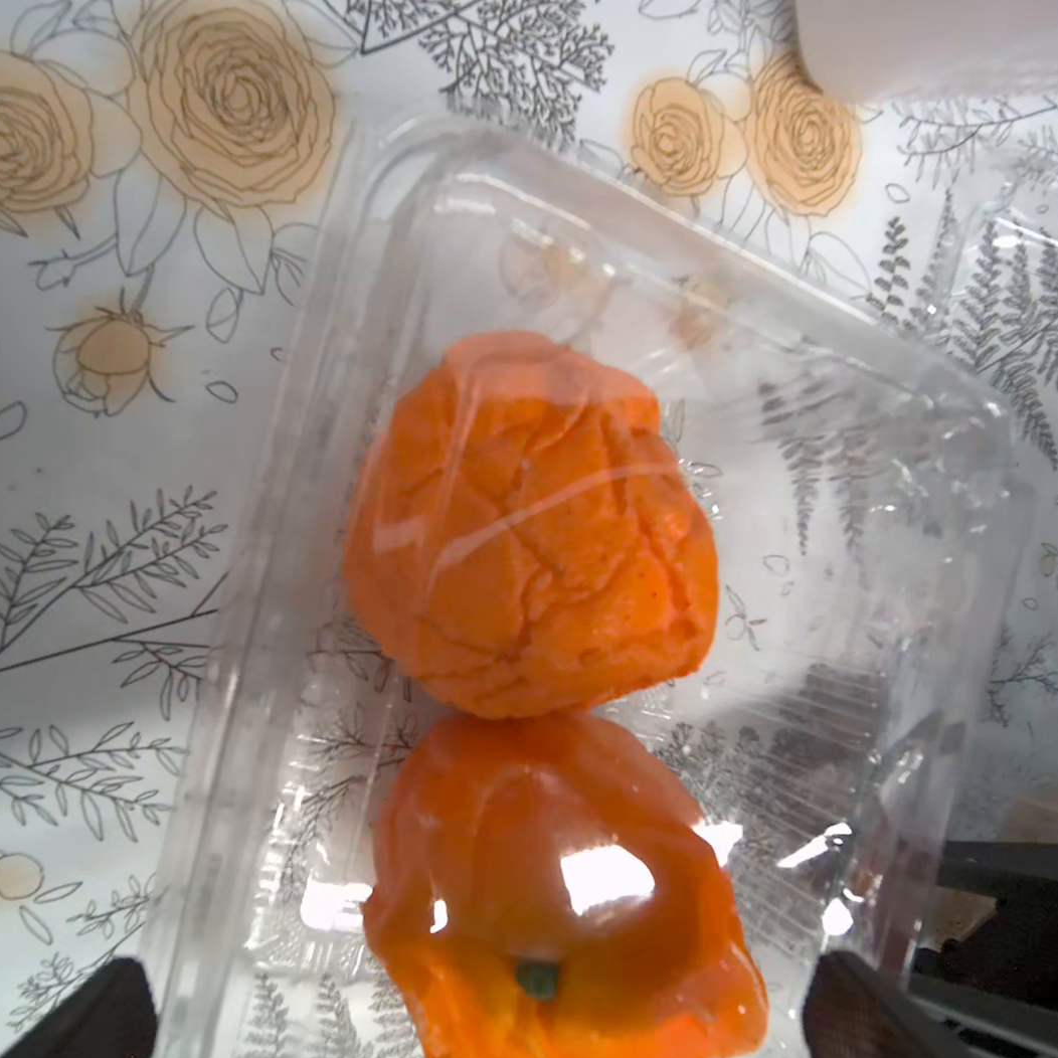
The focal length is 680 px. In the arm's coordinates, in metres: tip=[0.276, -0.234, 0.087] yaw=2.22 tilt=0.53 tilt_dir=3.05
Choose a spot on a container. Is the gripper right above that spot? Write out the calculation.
Container: at (840, 442)
Going straight down, the gripper lands at: (414, 885)
Error right in the image ≈ 0.138 m
Error up in the image ≈ 0.083 m
Image right, in the arm's axes = (cos(yaw), sin(yaw)) = (cos(2.22), sin(2.22)) = (-0.605, 0.797)
Image up, in the arm's axes = (-sin(yaw), cos(yaw)) = (-0.797, -0.605)
Move = error right × image right + error up × image up = 0.138 × (-0.605, 0.797) + 0.083 × (-0.797, -0.605) = (-0.150, 0.060) m
Target = tip + move = (0.276, -0.234) + (-0.150, 0.060) = (0.126, -0.174) m
Length of the move = √((-0.150)² + 0.060²) = 0.162 m
Lined up (within 0.02 m)? 0.162 ≥ 0.02, so no
